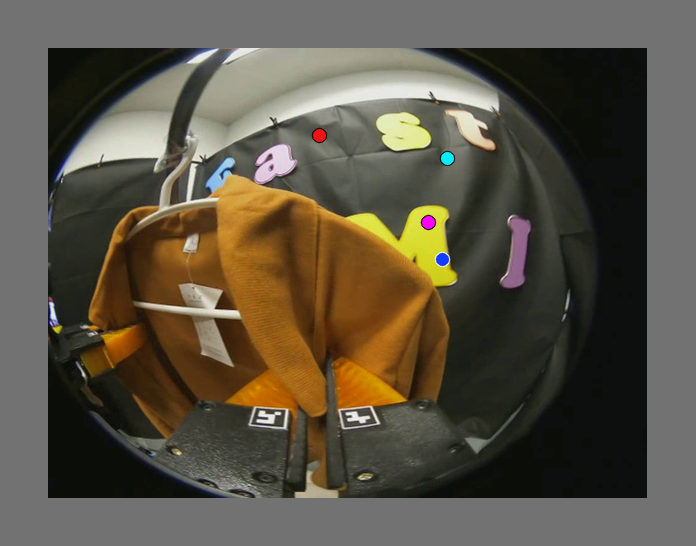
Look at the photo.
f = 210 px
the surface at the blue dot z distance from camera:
56.3 cm.
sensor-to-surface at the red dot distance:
60.2 cm.
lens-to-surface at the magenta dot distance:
55.6 cm.
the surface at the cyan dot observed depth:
49.2 cm.
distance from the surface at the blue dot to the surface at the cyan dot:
39.0 cm.
